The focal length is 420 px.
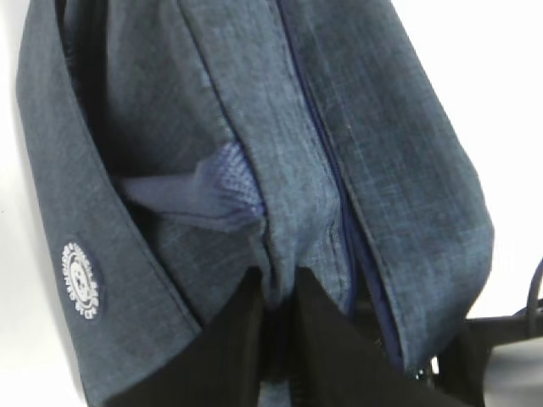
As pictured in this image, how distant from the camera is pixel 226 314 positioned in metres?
0.089

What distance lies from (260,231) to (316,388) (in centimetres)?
4.4

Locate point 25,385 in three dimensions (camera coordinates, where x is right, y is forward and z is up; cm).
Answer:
(-14.8, 25.2, -11.8)

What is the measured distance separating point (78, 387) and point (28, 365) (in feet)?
0.109

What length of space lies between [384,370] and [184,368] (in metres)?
0.033

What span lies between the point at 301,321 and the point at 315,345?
11 millimetres

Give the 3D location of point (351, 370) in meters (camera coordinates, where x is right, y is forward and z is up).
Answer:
(0.013, 0.068, -0.030)

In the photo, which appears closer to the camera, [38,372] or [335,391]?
[335,391]

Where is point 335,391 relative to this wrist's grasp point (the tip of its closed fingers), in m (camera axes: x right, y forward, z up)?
(0.007, -0.059, 0.002)

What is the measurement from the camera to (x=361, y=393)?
0.061 metres

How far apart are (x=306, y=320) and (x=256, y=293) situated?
1.6 cm

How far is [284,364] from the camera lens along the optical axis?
0.322 feet

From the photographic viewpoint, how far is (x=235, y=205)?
0.102 m

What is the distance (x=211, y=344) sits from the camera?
0.076m

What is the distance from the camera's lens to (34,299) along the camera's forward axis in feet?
0.870

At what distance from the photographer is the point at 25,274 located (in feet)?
0.869

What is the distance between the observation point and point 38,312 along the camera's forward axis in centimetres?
26.4

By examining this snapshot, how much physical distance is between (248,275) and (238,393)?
0.161ft

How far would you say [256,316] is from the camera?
90 mm

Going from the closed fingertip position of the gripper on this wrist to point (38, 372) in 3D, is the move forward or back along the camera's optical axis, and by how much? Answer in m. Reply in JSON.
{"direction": "forward", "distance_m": 0.137}

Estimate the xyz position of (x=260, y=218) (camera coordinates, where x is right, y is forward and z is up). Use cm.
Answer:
(-0.3, 10.1, -0.7)
